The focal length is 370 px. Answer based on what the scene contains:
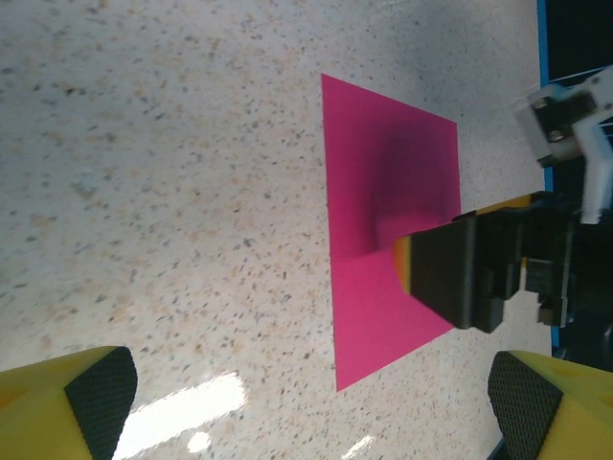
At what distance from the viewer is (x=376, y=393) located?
25.1 cm

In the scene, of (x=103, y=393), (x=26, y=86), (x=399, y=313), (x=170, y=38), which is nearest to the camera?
(x=103, y=393)

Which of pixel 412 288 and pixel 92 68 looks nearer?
pixel 92 68

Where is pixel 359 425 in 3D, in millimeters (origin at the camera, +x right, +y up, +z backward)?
(34, -125, -238)

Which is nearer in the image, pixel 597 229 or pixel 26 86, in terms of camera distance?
pixel 26 86

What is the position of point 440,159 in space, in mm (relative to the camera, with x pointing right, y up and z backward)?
(117, 61, -326)

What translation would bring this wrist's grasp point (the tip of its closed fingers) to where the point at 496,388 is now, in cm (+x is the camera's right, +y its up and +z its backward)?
(4.4, -0.4, 0.4)

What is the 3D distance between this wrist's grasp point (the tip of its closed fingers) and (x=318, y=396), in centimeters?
13.3

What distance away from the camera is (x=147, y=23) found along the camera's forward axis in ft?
0.482

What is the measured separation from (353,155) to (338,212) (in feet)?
0.132

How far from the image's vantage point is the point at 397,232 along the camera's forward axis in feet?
0.900

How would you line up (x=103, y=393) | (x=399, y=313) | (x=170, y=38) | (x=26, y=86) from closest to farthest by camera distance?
(x=103, y=393)
(x=26, y=86)
(x=170, y=38)
(x=399, y=313)

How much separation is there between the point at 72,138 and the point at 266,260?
0.097 metres

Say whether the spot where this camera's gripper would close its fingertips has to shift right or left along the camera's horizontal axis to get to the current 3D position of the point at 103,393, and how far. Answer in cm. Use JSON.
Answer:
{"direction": "left", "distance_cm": 4.5}

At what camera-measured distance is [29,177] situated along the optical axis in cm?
11.9

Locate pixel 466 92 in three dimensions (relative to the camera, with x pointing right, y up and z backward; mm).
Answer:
(162, 138, -373)

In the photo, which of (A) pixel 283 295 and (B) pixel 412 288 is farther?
(B) pixel 412 288

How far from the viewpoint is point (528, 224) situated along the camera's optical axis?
0.188 m

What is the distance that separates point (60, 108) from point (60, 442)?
106 mm

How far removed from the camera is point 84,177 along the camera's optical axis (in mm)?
130

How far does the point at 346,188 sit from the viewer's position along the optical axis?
0.233m

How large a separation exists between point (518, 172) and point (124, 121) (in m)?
0.495

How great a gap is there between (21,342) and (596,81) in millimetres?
266

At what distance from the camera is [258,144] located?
18.5 cm

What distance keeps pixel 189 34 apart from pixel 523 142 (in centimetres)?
49.1

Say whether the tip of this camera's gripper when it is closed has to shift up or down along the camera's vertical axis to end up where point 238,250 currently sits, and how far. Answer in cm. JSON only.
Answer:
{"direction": "up", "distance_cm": 2.4}

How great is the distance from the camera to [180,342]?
0.154 m
